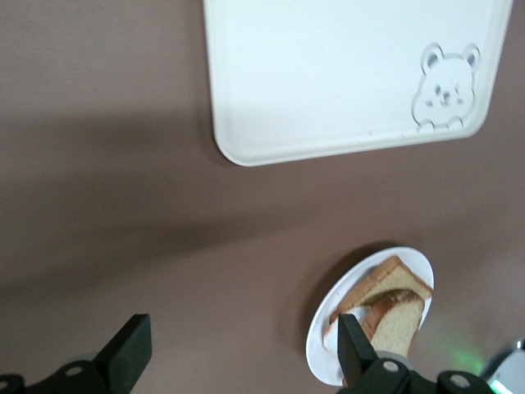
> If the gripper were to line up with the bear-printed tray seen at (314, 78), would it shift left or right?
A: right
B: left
A
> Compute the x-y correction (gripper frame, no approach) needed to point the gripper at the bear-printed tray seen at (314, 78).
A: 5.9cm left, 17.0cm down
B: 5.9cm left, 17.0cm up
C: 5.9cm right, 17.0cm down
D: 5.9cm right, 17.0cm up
D
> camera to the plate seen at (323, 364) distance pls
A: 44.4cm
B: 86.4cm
A
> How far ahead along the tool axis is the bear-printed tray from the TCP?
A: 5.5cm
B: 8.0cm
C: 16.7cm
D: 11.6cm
C
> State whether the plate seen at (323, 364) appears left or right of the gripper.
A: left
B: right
B
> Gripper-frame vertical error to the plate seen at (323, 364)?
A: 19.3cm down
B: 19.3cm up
A
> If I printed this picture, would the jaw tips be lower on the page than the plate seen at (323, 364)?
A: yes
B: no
B
